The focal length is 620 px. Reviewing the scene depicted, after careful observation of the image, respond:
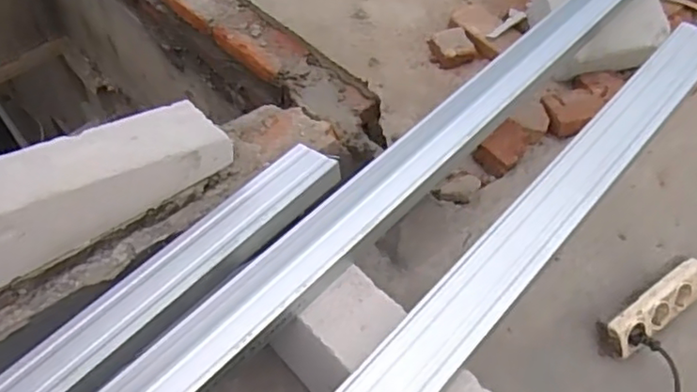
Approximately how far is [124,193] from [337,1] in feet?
2.77

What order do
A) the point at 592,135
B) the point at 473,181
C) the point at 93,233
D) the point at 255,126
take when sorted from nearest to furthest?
the point at 93,233, the point at 592,135, the point at 255,126, the point at 473,181

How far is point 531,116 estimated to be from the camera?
3.804ft

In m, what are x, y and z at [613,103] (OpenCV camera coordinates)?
(0.377, -0.132, 0.900)

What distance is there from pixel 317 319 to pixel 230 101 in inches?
26.54

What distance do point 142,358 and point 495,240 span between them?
42.2 centimetres

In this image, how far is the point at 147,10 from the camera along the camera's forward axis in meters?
1.32

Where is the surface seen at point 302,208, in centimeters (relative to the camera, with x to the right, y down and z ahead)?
(-6.0, 1.5, 79.3)

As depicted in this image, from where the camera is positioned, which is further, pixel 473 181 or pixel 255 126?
pixel 473 181

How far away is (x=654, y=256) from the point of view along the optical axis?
102.3cm

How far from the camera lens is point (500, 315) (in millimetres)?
692

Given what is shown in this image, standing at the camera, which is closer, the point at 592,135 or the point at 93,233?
the point at 93,233

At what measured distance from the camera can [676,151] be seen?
113.8 centimetres

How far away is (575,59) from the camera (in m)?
1.22

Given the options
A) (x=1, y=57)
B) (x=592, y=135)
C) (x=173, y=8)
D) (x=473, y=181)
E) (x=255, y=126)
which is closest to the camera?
(x=592, y=135)

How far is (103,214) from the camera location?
0.76 metres

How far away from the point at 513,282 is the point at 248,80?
0.65 meters

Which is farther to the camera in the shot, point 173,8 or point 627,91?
point 173,8

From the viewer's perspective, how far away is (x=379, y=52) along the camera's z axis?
1.33 metres

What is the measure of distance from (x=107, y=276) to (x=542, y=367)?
0.61 meters

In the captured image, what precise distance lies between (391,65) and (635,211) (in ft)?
1.79

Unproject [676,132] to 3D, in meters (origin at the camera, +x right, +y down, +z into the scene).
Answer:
(0.598, -0.118, 1.162)

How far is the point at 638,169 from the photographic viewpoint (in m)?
1.11
